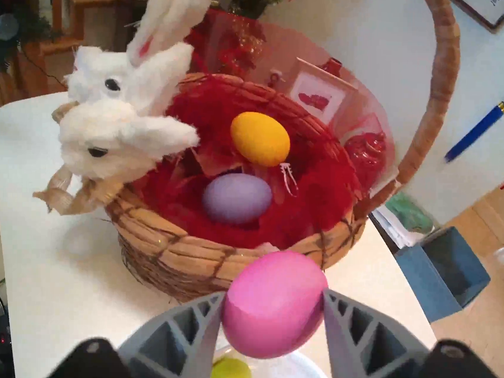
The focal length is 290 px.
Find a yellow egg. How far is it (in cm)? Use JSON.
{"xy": [260, 138], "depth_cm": 22.8}
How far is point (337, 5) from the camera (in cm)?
116.4
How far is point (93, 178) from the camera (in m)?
0.162
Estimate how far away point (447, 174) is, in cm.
128.1
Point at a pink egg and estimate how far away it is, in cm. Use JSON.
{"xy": [273, 303], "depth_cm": 11.5}
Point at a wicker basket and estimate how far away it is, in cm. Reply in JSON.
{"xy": [186, 266], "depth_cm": 17.1}
